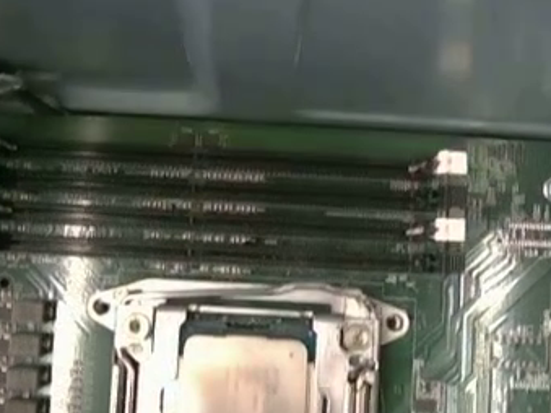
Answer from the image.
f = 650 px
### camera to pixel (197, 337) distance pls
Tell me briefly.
About 20 centimetres from the camera.

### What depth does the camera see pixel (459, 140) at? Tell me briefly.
22 centimetres.

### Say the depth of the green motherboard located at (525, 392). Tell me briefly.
21 centimetres.

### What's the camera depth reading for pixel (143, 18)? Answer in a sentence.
The camera is 15 centimetres from pixel (143, 18).

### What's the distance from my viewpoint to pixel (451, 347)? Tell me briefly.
About 21 centimetres.

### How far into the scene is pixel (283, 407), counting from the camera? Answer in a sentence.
That's 19 centimetres.

